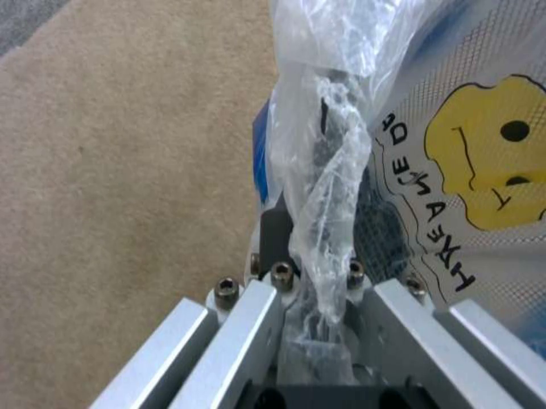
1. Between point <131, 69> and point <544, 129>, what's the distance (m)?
Estimated: 0.498 meters.
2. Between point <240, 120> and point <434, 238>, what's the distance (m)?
Estimated: 0.331 meters.
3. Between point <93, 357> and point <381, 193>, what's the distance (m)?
Estimated: 0.362 meters.
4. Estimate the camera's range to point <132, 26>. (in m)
0.465 meters, roughly.
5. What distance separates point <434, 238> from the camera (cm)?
I'd say 23.2 centimeters.
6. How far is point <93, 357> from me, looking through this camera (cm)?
That's 33.6 centimeters.
